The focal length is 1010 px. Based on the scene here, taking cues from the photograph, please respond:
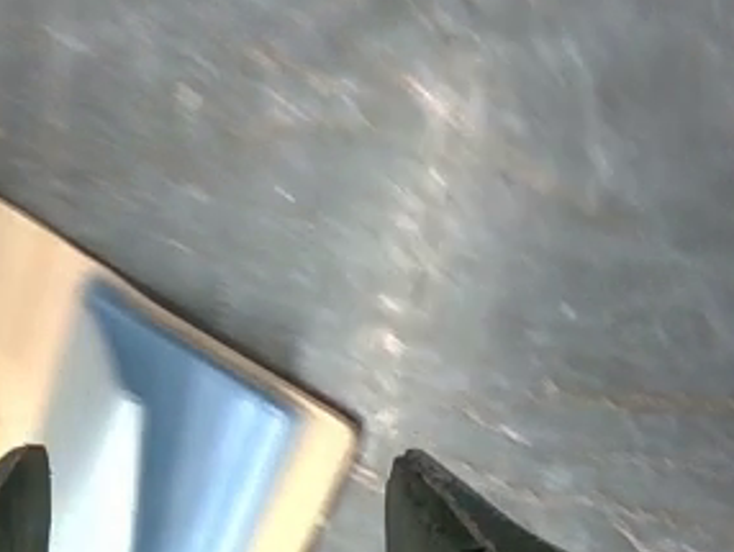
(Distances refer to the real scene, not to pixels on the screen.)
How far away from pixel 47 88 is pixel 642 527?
0.18m

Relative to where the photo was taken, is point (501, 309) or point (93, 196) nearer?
point (501, 309)

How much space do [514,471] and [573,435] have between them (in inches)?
0.61

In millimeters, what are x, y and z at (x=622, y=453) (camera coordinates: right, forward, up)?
(51, 211, -36)

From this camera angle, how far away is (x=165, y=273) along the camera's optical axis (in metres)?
0.25

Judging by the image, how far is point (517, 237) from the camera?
21.4 centimetres

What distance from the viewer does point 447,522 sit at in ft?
0.37

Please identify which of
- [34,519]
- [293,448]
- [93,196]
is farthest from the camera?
[93,196]

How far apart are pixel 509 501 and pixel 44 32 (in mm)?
164

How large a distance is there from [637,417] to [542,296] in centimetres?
3.1

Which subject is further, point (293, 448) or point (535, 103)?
point (293, 448)

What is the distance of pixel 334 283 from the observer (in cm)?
23.2

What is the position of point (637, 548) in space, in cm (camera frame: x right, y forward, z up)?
(5.5, 21.2, -5.6)

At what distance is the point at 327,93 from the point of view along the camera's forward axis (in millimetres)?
227

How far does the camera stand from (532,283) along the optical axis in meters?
0.21

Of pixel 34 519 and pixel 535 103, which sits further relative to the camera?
pixel 535 103

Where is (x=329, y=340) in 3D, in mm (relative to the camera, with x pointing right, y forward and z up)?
(-9, 235, -15)

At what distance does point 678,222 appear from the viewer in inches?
7.91

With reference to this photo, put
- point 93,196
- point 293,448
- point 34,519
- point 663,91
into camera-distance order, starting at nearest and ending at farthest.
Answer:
point 34,519, point 663,91, point 293,448, point 93,196

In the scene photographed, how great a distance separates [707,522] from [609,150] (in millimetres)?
76

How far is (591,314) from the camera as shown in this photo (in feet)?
0.69

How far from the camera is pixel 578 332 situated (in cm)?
21.1

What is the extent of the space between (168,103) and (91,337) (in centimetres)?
6.2
